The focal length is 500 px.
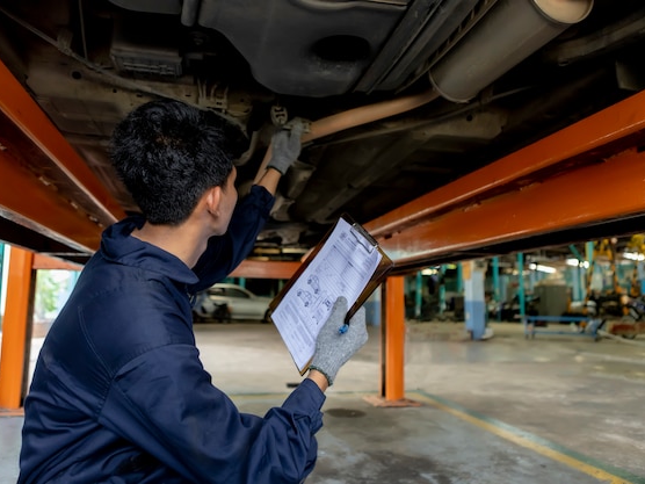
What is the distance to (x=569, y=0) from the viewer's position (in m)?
1.36

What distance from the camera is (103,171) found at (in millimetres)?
3355

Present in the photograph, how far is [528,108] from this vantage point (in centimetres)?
238

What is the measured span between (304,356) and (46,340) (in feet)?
1.87

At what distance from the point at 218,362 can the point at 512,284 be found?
15.9 metres

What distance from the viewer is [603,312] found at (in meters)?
11.2

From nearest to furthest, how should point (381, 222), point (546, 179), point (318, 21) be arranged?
1. point (318, 21)
2. point (546, 179)
3. point (381, 222)

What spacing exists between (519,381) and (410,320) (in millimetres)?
8843

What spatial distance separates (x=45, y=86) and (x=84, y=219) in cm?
79

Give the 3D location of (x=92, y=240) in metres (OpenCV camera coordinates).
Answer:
(-1.28, -0.01, 2.73)

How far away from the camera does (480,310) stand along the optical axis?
32.2ft

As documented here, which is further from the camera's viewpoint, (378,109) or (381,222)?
(381,222)

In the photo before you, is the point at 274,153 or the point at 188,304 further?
the point at 274,153

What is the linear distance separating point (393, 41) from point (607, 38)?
77 cm

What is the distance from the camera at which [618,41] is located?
1.67m

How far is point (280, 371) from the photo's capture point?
212 inches

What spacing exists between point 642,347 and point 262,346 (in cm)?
622

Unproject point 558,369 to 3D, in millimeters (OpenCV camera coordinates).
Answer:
(2718, 1471, 5822)

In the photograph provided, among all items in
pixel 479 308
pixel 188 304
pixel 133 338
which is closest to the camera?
pixel 133 338

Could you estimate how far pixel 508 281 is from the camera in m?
20.4

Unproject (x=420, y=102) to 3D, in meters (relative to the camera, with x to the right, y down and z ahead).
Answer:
(0.40, -0.56, 2.03)

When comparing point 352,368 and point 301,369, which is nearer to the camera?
point 301,369

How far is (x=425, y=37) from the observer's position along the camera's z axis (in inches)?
57.8
